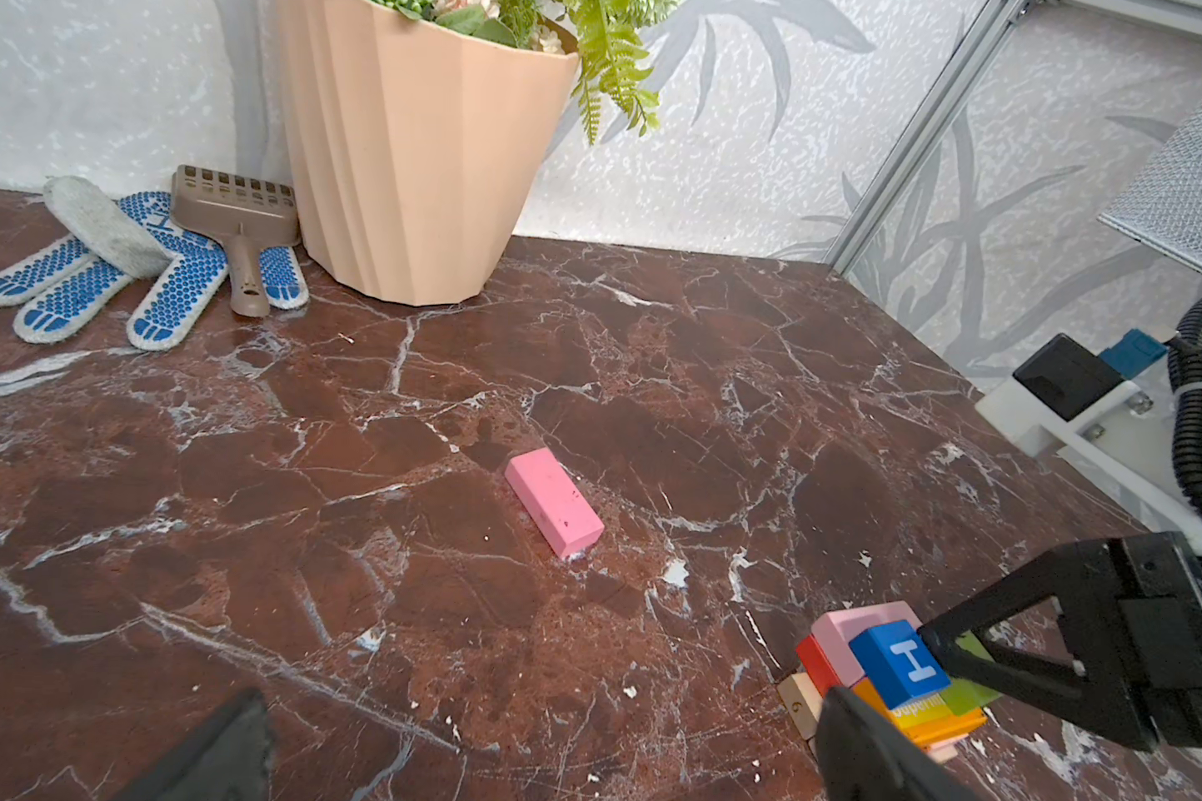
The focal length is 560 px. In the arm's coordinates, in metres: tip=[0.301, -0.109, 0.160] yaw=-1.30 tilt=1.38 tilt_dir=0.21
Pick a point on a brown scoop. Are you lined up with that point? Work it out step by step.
Brown scoop: at (238, 227)
Where the gripper would land if it went straight down: below the image
Error right in the image ≈ -0.191 m
Error up in the image ≈ 0.351 m
Image right, in the arm's axes = (cos(yaw), sin(yaw)) = (cos(-1.30), sin(-1.30)) = (0.267, -0.964)
Image up, in the arm's axes = (-sin(yaw), cos(yaw)) = (0.964, 0.267)
Move = error right · image right + error up · image up = -0.191 · (0.267, -0.964) + 0.351 · (0.964, 0.267) = (0.287, 0.278) m
New position = tip + move = (0.301, -0.109) + (0.287, 0.278) = (0.588, 0.169) m
Length of the move = √(0.287² + 0.278²) = 0.400 m
Lined up (within 0.02 m)? 0.400 ≥ 0.02, so no
